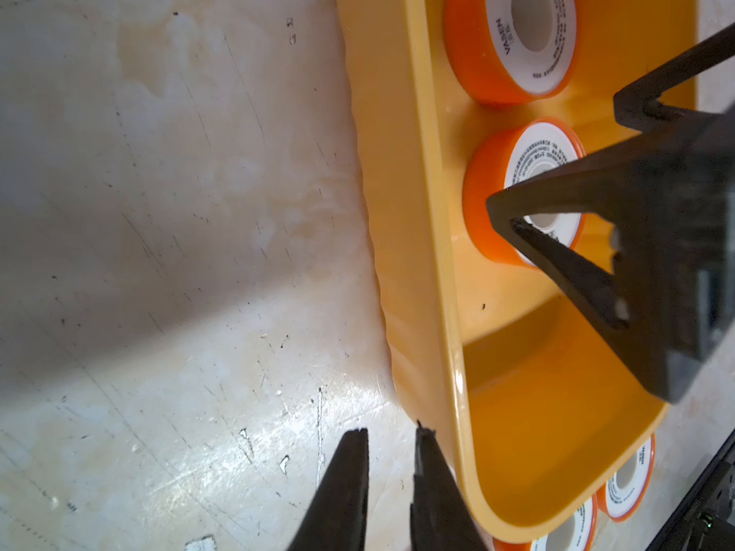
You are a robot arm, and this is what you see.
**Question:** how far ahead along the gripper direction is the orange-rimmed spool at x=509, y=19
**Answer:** 11.9cm

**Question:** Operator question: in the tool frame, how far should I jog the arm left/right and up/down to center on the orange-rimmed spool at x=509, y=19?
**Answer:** 5.6cm right, 10.6cm up

